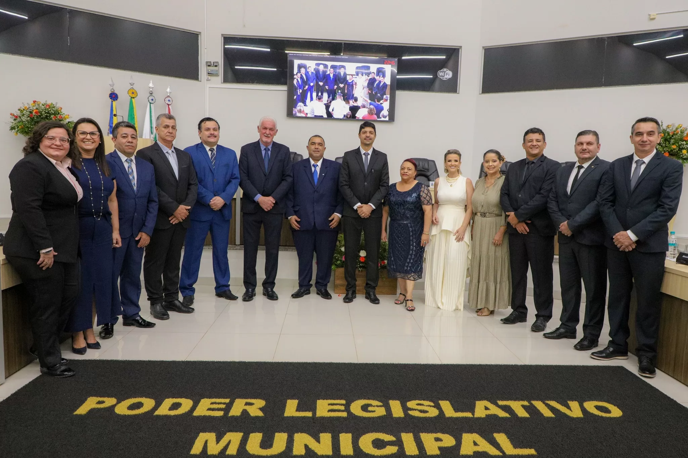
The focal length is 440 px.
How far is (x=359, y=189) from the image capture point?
14.5 feet

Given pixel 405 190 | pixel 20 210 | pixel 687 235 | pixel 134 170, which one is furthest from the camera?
pixel 687 235

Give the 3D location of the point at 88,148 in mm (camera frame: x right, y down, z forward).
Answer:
(-1660, -522, 2848)

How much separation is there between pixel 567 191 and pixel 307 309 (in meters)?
2.48

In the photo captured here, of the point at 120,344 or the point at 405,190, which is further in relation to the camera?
the point at 405,190

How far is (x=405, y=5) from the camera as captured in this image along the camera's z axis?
6.58 metres

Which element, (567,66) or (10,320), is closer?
(10,320)

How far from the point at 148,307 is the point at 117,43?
4196mm

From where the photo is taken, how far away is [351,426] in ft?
6.70

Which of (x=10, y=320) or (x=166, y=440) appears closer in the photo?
(x=166, y=440)

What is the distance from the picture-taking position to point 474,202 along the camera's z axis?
4191 millimetres

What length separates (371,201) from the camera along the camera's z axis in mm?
4402

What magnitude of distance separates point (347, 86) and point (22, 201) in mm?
5094

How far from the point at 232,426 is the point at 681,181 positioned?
9.92 feet

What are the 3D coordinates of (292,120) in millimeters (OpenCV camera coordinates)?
(-788, -1664, 6699)

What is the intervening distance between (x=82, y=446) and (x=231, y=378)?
0.83 m

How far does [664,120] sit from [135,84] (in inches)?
291

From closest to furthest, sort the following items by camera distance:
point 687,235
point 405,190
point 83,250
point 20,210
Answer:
point 20,210, point 83,250, point 405,190, point 687,235

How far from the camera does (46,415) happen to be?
2.10m

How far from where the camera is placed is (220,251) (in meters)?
4.38

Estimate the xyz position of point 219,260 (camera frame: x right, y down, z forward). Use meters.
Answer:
(-1.25, 0.32, 4.43)

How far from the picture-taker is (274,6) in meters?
6.45

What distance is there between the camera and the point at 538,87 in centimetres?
646
